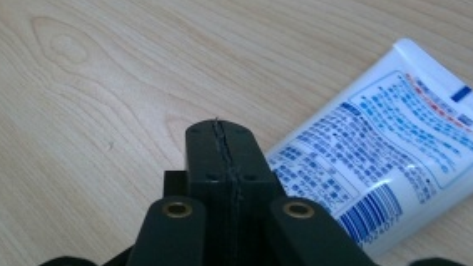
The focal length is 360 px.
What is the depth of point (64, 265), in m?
0.061
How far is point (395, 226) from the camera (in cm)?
12.0
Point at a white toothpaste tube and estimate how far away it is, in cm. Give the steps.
Position in the image: (428, 153)
Opposite edges: (348, 88), (448, 207)
Size in pixels = sqrt((448 - 348)^2 + (207 - 88)^2) = 155 px
True size: about 5.4 cm
Distance = focal length * true size / size in pixels = 360 * 5.4 / 155 = 12.5 cm
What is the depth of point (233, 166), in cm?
8.9
